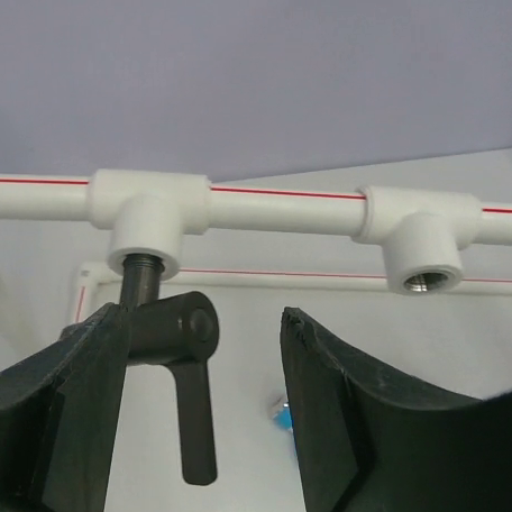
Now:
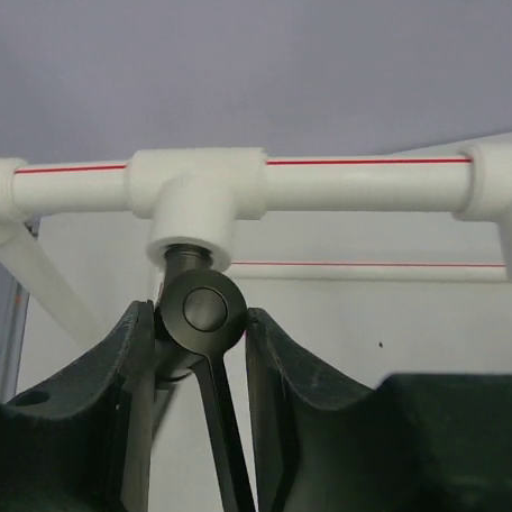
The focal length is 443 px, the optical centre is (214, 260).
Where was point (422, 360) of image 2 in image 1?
hidden
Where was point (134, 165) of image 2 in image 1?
[97, 182]
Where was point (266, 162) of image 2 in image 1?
[210, 188]
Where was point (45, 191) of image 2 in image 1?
[9, 200]
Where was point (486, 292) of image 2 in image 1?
[373, 300]
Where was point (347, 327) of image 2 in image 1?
[258, 330]
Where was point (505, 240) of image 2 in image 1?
[387, 259]
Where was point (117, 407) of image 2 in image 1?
on the gripper
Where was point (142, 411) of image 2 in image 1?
on the gripper
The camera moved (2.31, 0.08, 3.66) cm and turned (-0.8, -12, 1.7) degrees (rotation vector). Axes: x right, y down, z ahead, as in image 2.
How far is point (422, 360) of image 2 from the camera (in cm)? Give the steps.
Same point in image 1: hidden, so can't triangulate
Depth ≈ 52.4 cm
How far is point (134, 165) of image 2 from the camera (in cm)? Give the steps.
Same point in image 1: (97, 182)
Lens distortion: small
With the camera's turn undone = (97, 182) rotated by (0.8, 12, -1.7) degrees = (190, 180)
Parallax in x = 190 − 134 = 56 px
Pixels from centre = 190 − 214 = -24 px
Depth = (focal length × move right − pixels from centre × move ahead) / parallax = (443 × 2.31 − (-24) × 3.66) / 56 = (1023.33 − (-87.84)) / 56 = 1111.17 / 56 = 19.8 cm
